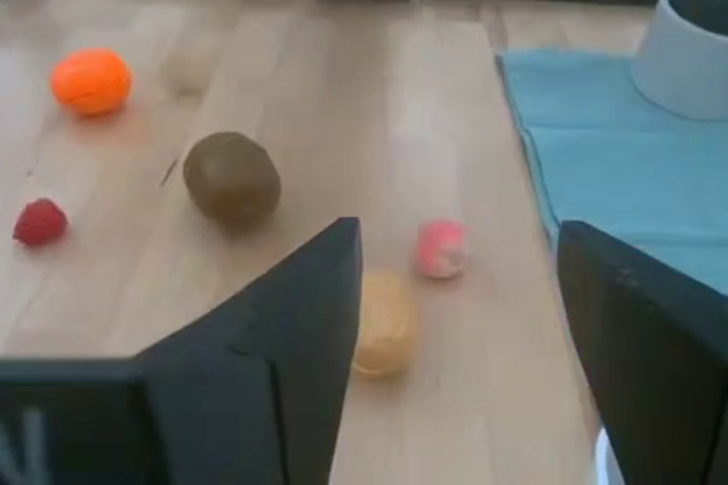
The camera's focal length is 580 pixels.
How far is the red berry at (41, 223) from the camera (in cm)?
31.4
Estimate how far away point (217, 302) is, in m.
0.309
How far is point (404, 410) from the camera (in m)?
0.272
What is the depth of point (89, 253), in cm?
32.7
